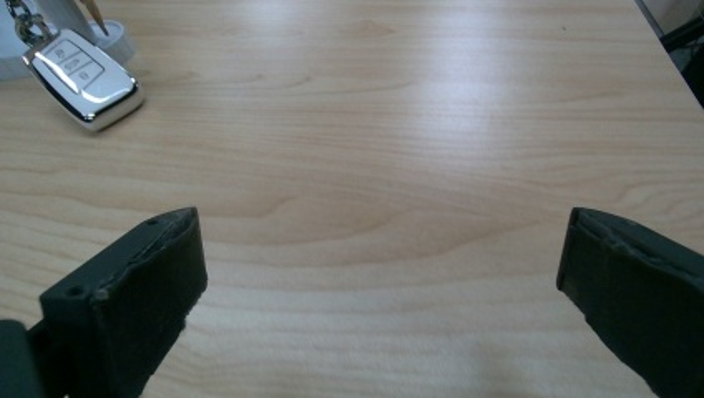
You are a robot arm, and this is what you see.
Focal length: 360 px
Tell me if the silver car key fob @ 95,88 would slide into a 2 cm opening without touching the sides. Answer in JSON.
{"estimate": false}
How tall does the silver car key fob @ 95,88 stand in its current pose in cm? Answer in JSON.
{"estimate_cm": 3.4}
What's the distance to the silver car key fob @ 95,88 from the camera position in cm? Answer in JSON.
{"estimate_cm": 20.7}
